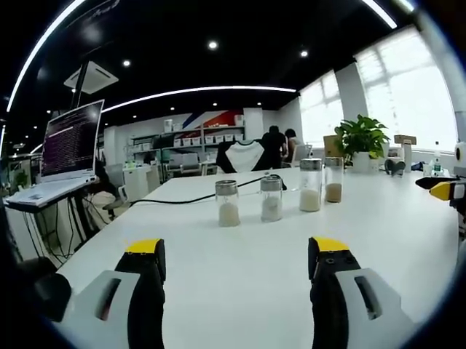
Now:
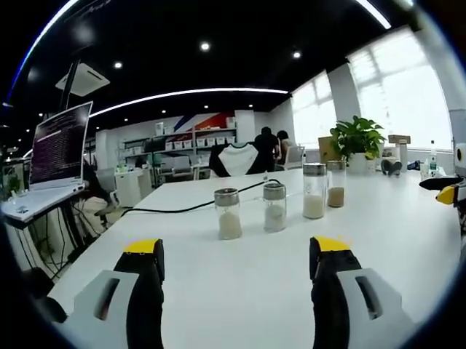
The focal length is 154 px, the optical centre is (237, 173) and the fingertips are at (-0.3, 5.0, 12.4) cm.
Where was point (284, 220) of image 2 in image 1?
[279, 211]
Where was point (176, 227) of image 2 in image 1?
[180, 217]
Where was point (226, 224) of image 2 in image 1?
[226, 213]
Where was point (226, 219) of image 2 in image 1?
[225, 209]
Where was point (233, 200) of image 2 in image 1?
[232, 190]
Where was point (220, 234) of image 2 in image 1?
[220, 222]
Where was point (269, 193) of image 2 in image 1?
[266, 185]
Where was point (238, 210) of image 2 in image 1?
[237, 200]
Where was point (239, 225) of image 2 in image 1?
[237, 214]
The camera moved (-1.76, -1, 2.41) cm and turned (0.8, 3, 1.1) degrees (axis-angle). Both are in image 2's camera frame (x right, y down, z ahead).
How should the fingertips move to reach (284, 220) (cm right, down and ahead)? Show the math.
In image 1: (279, 211)
Lens distortion: small
Corrected for the turn = (279, 211) rotated by (-0.8, -3, -1.1) degrees = (271, 212)
Disparity in x = 271 − 284 = -13 px
Pixels from centre = 271 − 237 = 34 px
Depth = (focal length × move right − pixels from centre × move ahead) ÷ disparity = (154 × (-1.76) − 34 × 2.41) ÷ (-13) = (-271.04 − 81.94) ÷ (-13) = -352.98 ÷ (-13) = 27.2 cm
Right of the camera ≈ 8.8 cm
Down from the camera ≈ 9.0 cm
Offset = (right, down, depth) − fingertips = (8.8, 9.0, 27.2) − (-0.3, 5.0, 12.4) = (9.1, 4.0, 14.8) cm
Between the fingers? no
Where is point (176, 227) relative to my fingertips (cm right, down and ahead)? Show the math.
In image 1: (180, 217)
Lens distortion: small
Corrected for the turn = (180, 217) rotated by (-0.8, -3, -1.1) degrees = (171, 221)
Disparity in y = 221 − 227 = -6 px, too small to triangulate
Depth ≈ 32.0 cm
Right of the camera ≈ -14.2 cm
Down from the camera ≈ 12.6 cm
Offset = (right, down, depth) − fingertips = (-14.2, 12.6, 32.0) − (-0.3, 5.0, 12.4) = (-13.9, 7.6, 19.6) cm
Between the fingers? no
